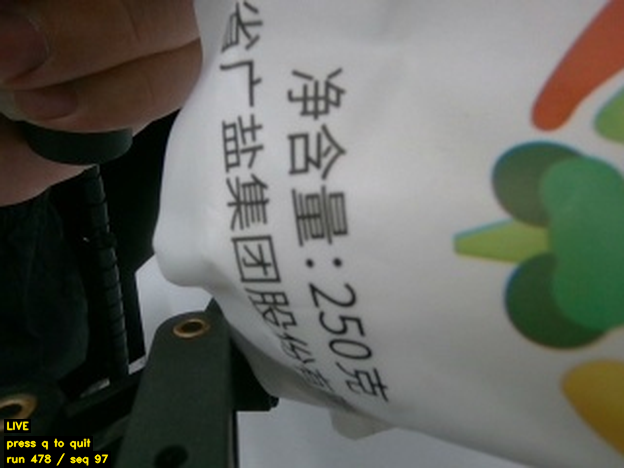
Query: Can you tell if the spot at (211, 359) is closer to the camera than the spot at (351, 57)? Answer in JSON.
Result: {"value": false}
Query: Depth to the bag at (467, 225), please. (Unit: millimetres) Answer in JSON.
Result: {"value_mm": 55}
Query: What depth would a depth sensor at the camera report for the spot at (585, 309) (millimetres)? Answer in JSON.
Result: {"value_mm": 49}
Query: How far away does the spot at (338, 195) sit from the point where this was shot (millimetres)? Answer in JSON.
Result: {"value_mm": 61}
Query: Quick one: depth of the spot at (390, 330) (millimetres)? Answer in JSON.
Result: {"value_mm": 63}
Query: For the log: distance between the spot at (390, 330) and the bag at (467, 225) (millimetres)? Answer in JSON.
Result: {"value_mm": 20}
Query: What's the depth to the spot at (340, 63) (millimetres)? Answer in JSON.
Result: {"value_mm": 61}
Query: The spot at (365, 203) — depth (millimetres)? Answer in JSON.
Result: {"value_mm": 59}
